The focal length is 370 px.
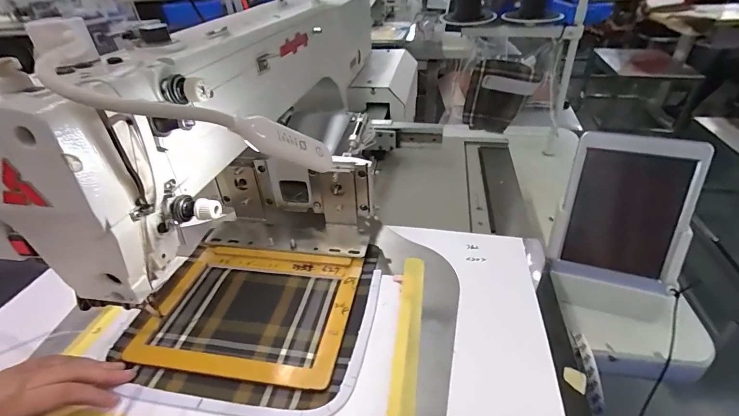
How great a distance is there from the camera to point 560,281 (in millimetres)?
552

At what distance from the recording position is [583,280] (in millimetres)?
543

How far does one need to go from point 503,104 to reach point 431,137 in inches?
12.97

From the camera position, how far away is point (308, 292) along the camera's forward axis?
43.5 centimetres

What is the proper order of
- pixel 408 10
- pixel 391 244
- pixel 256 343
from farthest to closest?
1. pixel 408 10
2. pixel 391 244
3. pixel 256 343

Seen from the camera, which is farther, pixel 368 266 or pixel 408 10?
pixel 408 10

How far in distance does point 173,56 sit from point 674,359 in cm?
67.2

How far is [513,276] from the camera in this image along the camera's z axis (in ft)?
1.48

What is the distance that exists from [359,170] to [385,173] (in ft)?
0.70

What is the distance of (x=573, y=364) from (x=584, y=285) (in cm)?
23.5

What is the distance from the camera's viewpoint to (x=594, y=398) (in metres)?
0.47

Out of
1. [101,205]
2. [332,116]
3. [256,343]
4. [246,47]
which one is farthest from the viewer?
[332,116]

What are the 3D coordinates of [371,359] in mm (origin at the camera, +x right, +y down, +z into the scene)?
(2, 146, 358)

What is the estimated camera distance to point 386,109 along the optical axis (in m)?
0.76

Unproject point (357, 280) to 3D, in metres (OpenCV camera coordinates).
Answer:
(-0.014, 0.086, 0.441)

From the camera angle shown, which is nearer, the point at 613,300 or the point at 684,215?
the point at 684,215

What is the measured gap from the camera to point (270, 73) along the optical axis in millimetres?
474

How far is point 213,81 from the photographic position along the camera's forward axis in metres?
0.38

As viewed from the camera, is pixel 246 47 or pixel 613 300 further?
pixel 613 300

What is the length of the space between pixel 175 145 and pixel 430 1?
7.009 ft

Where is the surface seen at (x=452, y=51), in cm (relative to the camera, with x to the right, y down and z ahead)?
(42.0, -78.7, 187.6)

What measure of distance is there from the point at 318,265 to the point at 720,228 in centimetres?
194.6

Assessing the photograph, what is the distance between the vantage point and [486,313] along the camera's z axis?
419 millimetres
